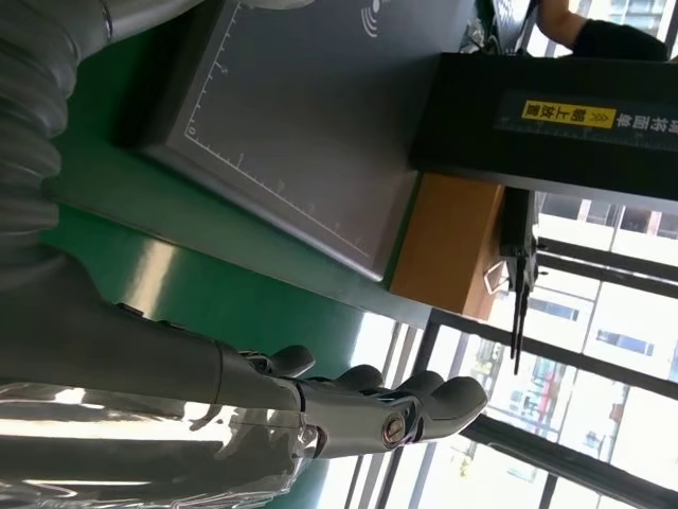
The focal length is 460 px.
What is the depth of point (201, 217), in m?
0.340
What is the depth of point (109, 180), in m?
0.271
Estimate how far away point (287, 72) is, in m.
0.338
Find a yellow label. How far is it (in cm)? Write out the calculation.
Position in the image: (551, 111)
Opposite edges: (525, 109), (614, 119)
Size in the image = sqrt((614 - 525)**2 + (119 - 109)**2) = 90 px
True size ~ 9.3 cm
Distance from the camera = focal length * true size / size in the image = 460 * 9.3 / 90 = 47.5 cm
